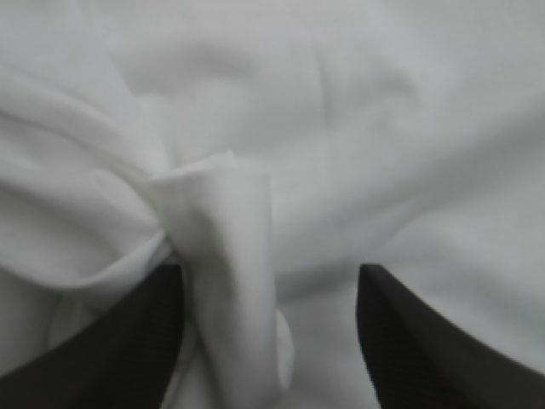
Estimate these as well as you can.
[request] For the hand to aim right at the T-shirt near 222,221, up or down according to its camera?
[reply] Up
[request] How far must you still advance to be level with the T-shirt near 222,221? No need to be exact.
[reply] ~1 centimetre
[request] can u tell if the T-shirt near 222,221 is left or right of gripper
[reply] Left
